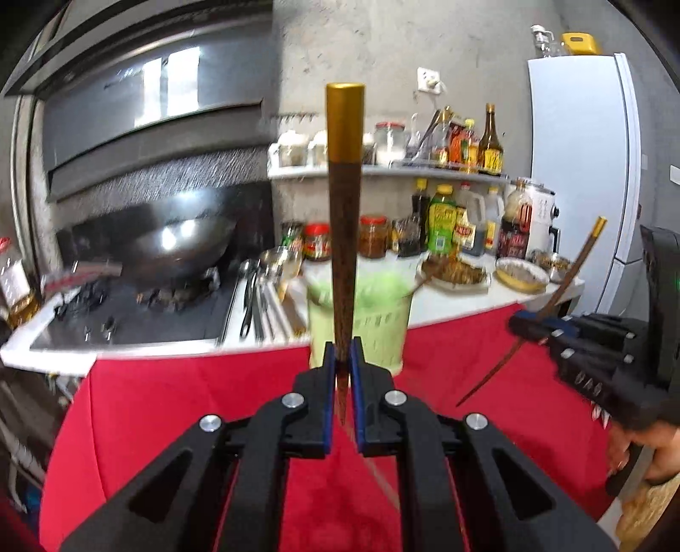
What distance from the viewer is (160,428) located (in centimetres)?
26.8

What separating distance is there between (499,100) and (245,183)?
102.8 cm

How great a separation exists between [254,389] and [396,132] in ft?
2.34

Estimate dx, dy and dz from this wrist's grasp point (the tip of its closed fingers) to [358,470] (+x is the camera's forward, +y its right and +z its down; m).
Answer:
(0.116, 0.022, 0.178)

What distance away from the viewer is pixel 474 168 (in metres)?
0.71

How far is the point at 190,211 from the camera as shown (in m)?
0.70

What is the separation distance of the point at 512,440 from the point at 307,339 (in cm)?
38.3

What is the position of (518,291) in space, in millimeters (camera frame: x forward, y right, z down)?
(615, 504, 17)

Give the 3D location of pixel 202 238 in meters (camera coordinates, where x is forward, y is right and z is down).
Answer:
(0.666, -0.391, -0.134)

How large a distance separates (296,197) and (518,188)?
74.3 cm

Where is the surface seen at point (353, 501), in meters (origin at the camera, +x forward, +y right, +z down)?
(0.211, 0.015, 0.231)

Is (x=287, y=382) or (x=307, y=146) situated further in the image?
(x=307, y=146)

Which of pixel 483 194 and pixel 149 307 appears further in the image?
pixel 483 194

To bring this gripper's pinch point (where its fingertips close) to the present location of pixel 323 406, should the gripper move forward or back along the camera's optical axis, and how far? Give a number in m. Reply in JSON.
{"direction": "back", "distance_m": 0.052}

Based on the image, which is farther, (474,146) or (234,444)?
(474,146)

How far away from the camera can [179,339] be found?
1.455ft

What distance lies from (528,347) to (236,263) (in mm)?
814

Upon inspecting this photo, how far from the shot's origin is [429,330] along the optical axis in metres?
0.48

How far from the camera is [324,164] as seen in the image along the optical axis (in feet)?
2.12

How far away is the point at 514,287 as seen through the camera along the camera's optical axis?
61.5 centimetres

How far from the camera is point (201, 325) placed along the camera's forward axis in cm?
49.0

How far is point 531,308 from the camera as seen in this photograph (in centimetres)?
59.4

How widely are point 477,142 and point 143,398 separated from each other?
110.2 centimetres

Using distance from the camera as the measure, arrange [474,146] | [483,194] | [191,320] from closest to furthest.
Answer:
[191,320] < [474,146] < [483,194]

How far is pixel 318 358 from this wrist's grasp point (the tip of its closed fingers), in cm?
23.6

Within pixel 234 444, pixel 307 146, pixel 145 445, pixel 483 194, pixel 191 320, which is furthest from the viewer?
pixel 483 194

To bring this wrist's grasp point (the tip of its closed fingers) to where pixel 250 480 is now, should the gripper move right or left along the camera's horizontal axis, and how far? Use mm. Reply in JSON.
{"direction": "left", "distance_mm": 20}
